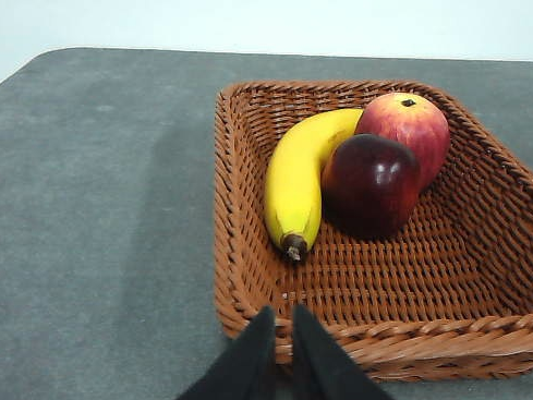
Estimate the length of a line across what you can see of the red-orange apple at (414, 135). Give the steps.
Real span ≈ 6.9 cm
Edge pixels: (374, 99), (444, 161)
Span in pixels = √((444 − 374)² + (161 − 99)²) = 94 px
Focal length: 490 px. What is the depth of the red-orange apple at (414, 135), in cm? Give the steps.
Distance from the camera = focal length × real span / span in pixels = 490 × 6.9 / 94 = 36.0 cm
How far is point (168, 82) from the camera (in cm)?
61.2
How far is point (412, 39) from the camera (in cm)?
73.2
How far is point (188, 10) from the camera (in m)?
0.687
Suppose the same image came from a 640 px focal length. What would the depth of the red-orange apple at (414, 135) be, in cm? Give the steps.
Distance from the camera = focal length × real span / span in pixels = 640 × 6.9 / 94 = 47.0 cm
